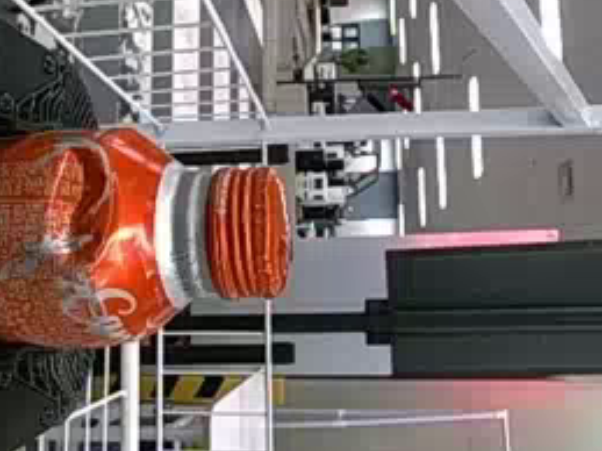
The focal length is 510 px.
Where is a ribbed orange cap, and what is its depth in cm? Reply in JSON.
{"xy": [247, 201], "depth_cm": 13.1}
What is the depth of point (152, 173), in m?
0.13
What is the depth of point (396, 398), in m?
1.89
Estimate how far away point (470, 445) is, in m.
1.81
